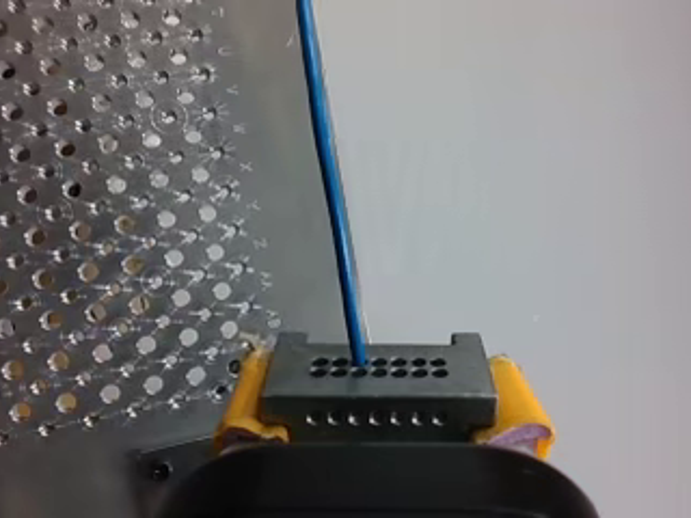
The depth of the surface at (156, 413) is 12.6in.
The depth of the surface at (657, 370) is 15.5in.
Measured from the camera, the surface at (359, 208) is 14.0in away.
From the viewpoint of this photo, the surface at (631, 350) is 15.3in away.
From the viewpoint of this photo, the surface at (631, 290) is 15.4in away.
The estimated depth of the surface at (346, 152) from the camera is 14.0in.
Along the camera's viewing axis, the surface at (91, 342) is 12.5in out.
